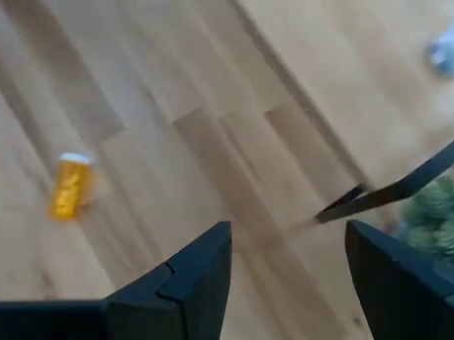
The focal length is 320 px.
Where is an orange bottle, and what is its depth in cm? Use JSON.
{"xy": [73, 172], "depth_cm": 30.9}
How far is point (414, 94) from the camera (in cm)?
22.7
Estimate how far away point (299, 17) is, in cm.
22.8
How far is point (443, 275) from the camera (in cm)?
6.7
